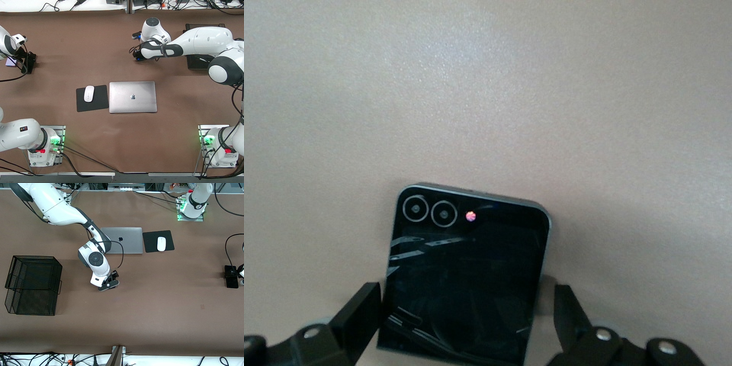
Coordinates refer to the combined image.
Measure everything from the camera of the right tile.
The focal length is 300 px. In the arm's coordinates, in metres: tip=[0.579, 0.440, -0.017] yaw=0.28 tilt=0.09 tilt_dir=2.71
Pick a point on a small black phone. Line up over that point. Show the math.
Small black phone: at (465, 275)
Where the gripper would land: (470, 291)
Offset right in the image: about 0.001 m
Offset up in the image: about 0.018 m
Image right, in the arm's axes = (cos(yaw), sin(yaw)) = (cos(0.28), sin(0.28)) = (0.961, 0.276)
Image up, in the arm's axes = (-sin(yaw), cos(yaw)) = (-0.276, 0.961)
Move = offset right * image right + offset up * image up = 0.001 * (0.961, 0.276) + 0.018 * (-0.276, 0.961) = (-0.004, 0.018) m
Target = tip + move = (0.579, 0.440) + (-0.004, 0.018) = (0.575, 0.458) m
Distance to move = sqrt((-0.004)^2 + 0.018^2) = 0.018 m
Lined up before the move (within 0.02 m)? 0.018 < 0.02, so yes
